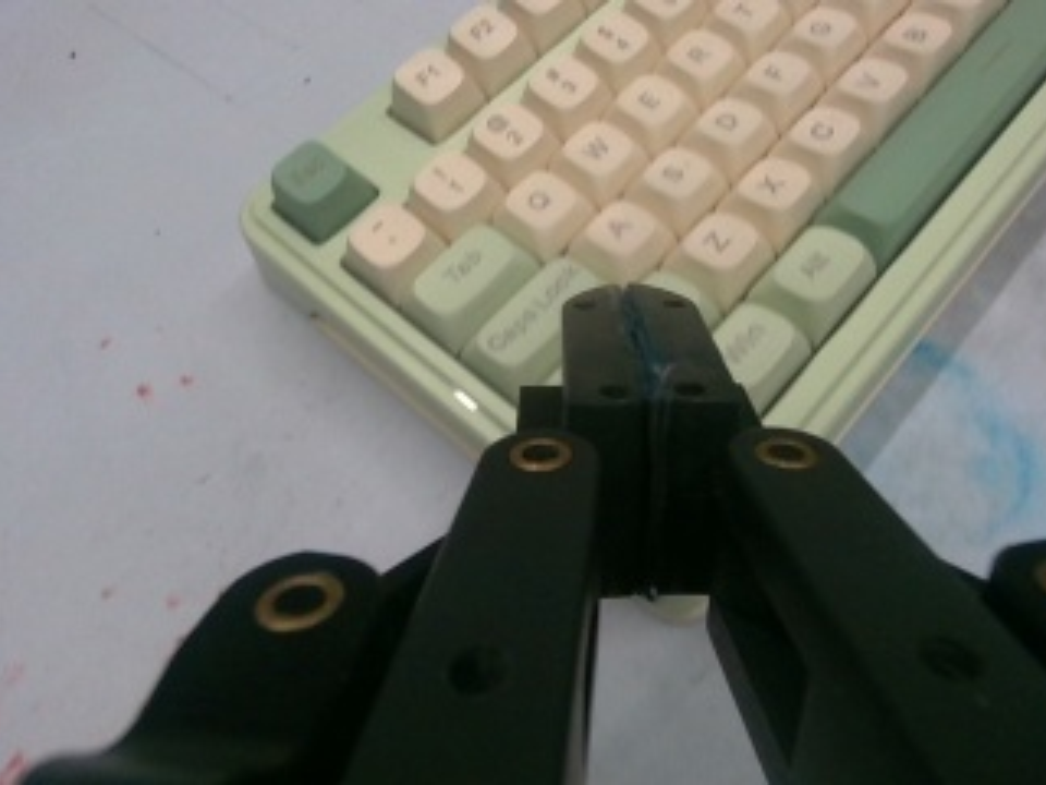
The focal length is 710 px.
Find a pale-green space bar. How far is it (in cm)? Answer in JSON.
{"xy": [913, 168], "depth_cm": 15.0}
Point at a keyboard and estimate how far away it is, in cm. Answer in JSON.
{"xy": [769, 155], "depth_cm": 16.1}
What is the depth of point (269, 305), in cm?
19.5
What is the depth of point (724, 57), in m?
0.170
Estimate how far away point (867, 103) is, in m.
0.158
